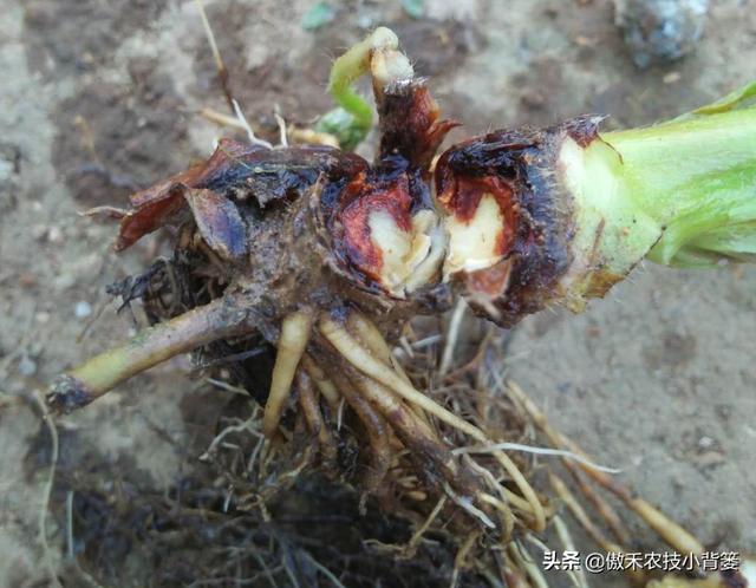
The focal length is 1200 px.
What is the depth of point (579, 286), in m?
0.130
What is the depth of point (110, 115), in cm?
17.5
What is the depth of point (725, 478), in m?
0.162
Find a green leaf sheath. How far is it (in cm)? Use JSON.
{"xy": [692, 181], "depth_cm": 13.3}
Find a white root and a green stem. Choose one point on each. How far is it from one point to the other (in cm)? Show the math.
White root: pixel (425, 403), depth ≈ 13.3 cm
Green stem: pixel (346, 93), depth ≈ 14.8 cm
Gap across the image ≈ 3.8 cm
Depth gap = 14.8 - 13.3 = 1.5 cm
Distance = sqrt(gap across the image^2 + depth gap^2) = sqrt(3.8^2 + 1.5^2) = 4.1 cm
